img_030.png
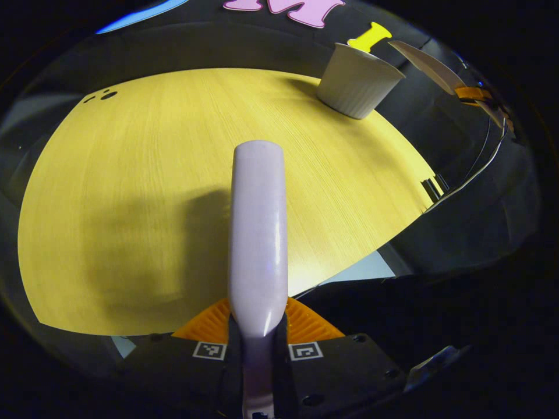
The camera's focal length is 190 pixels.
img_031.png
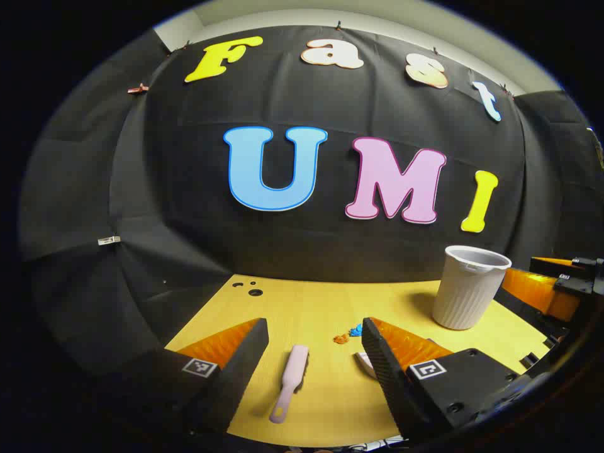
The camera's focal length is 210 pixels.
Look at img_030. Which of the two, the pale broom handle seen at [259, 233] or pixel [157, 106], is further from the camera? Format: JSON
{"value": "pixel [157, 106]"}
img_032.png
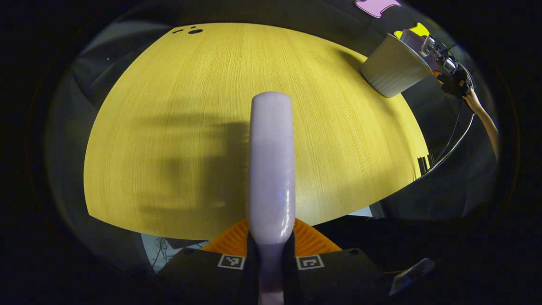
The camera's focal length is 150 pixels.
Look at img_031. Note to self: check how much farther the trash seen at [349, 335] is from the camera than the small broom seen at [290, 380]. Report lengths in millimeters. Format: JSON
{"value_mm": 202}
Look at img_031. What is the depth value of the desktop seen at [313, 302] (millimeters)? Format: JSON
{"value_mm": 629}
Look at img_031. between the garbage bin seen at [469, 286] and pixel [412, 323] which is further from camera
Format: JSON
{"value": "pixel [412, 323]"}
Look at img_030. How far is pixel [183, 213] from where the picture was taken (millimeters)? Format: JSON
{"value_mm": 194}
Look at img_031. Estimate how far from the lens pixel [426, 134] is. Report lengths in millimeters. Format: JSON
{"value_mm": 531}
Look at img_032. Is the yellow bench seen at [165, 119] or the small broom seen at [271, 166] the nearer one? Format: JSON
{"value": "small broom"}
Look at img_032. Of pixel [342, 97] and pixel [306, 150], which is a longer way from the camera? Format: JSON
{"value": "pixel [342, 97]"}
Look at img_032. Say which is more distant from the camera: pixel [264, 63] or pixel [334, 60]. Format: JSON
{"value": "pixel [334, 60]"}
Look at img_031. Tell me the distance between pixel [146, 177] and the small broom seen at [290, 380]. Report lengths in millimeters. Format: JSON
{"value_mm": 897}
